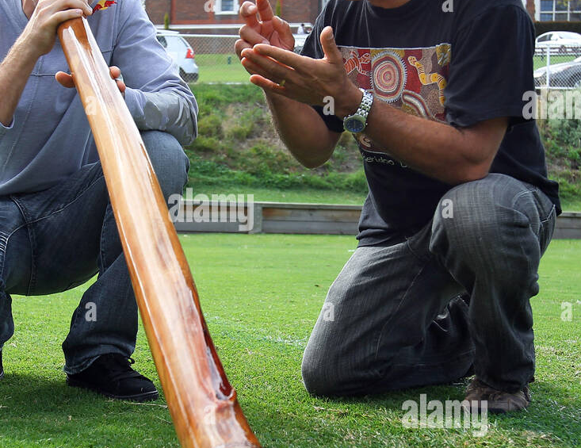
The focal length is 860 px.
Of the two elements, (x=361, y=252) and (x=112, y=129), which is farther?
(x=361, y=252)

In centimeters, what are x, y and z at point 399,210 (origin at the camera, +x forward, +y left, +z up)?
(304, -38, 5)

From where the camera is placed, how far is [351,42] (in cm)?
306

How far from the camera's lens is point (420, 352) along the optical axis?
3.09 m

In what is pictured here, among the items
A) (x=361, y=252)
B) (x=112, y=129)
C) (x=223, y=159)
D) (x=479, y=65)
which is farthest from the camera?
(x=223, y=159)

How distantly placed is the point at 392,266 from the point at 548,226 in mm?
519

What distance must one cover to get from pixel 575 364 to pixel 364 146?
4.28 feet

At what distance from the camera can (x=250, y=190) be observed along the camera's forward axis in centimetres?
1547

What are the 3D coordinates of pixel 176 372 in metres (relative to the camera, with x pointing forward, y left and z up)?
(1.70, 0.23, -0.30)

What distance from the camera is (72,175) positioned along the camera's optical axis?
9.57 feet

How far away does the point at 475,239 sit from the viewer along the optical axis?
8.46 feet

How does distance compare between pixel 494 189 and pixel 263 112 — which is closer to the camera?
pixel 494 189

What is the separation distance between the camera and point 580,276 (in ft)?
24.4

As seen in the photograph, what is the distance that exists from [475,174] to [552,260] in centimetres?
681

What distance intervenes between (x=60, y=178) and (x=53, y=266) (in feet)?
1.00

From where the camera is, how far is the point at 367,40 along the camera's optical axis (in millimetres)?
2993

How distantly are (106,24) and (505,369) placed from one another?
69.8 inches

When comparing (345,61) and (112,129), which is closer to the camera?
(112,129)

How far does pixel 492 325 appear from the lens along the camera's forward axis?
8.82ft

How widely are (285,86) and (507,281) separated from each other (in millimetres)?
875

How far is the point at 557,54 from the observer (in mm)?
21351

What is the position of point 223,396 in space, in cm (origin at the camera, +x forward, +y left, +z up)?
(165, 13, -33)

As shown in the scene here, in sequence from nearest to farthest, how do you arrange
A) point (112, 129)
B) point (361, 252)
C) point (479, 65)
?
point (112, 129) → point (479, 65) → point (361, 252)
